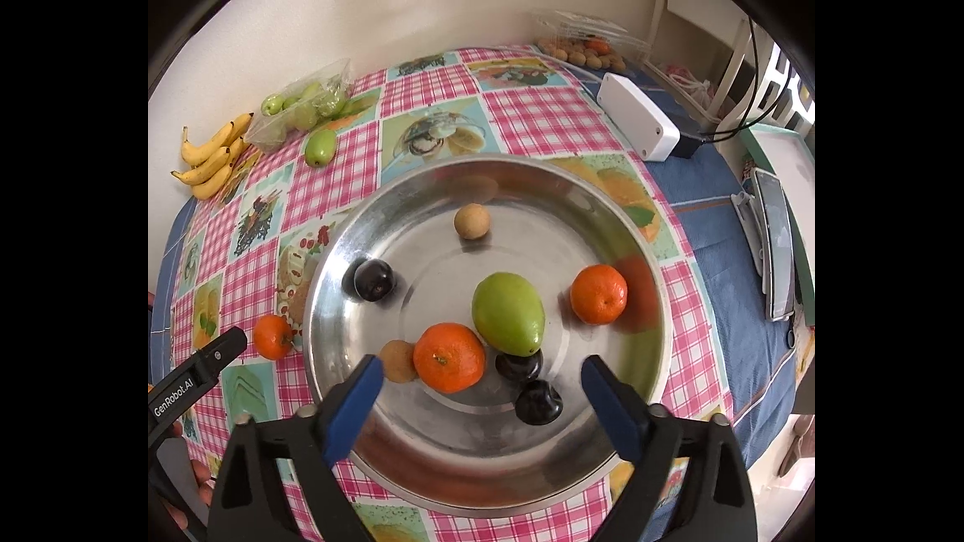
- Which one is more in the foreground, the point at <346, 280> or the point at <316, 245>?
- The point at <346, 280>
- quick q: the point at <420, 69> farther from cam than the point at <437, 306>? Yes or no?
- Yes
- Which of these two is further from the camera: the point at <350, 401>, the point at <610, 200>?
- The point at <610, 200>
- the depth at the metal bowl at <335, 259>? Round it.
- 16 cm
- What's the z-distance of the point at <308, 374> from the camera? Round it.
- 13 cm
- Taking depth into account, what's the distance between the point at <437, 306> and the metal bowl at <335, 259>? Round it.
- 8 cm
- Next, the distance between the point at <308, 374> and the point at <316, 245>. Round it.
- 12 cm
